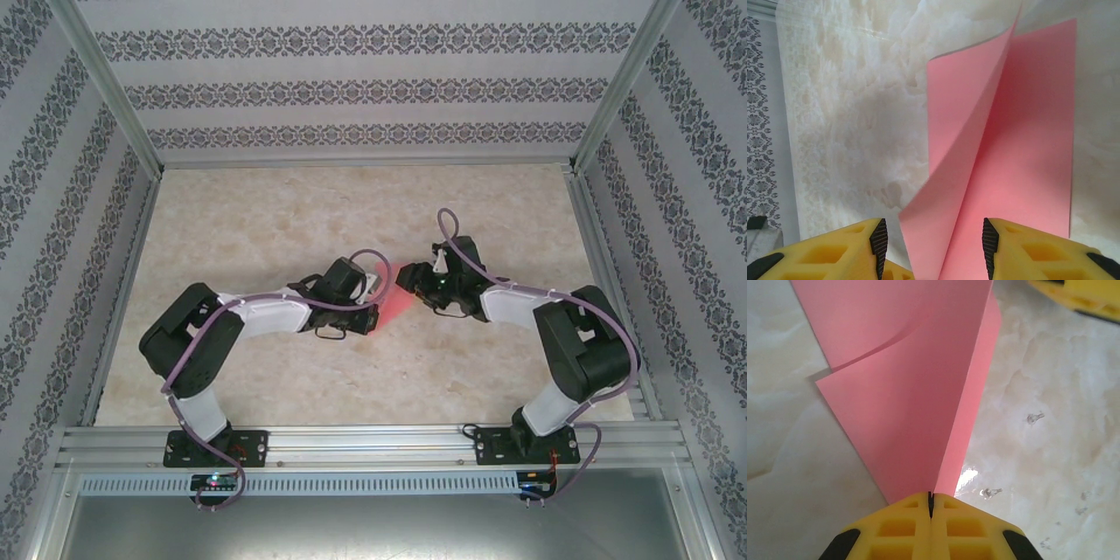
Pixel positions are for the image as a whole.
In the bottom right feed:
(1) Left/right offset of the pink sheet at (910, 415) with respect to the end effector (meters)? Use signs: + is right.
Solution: -0.010
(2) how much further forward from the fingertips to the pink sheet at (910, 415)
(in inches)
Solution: 1.2
